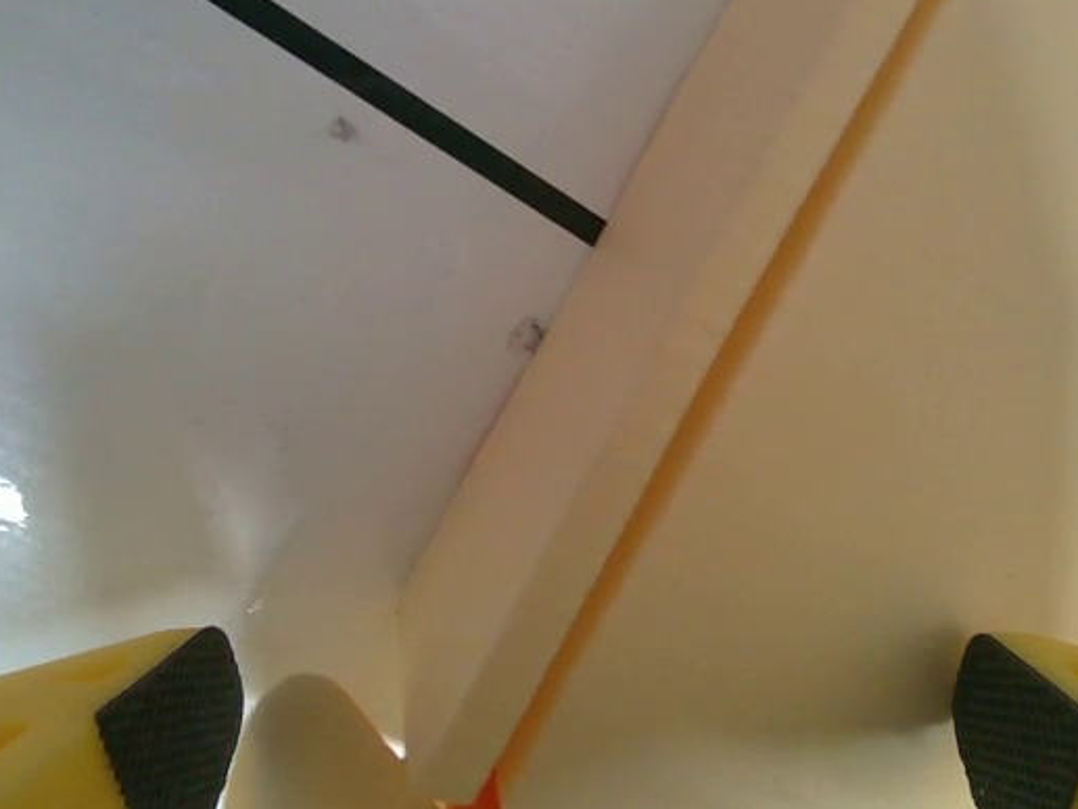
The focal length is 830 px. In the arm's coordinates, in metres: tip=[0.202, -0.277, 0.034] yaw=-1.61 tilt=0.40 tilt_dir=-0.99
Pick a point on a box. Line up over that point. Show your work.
Box: pixel (673, 408)
Where the gripper would land: (597, 669)
Error right in the image ≈ 0.005 m
Error up in the image ≈ 0.033 m
Image right, in the arm's axes = (cos(yaw), sin(yaw)) = (cos(-1.61), sin(-1.61)) = (-0.039, -0.999)
Image up, in the arm's axes = (-sin(yaw), cos(yaw)) = (0.999, -0.039)
Move = error right * image right + error up * image up = 0.005 * (-0.039, -0.999) + 0.033 * (0.999, -0.039) = (0.033, -0.006) m
Target = tip + move = (0.202, -0.277) + (0.033, -0.006) = (0.235, -0.283) m
Length of the move = sqrt(0.033^2 + (-0.006)^2) = 0.034 m
Lined up before the move (within 0.02 m)? 0.034 >= 0.02, so no
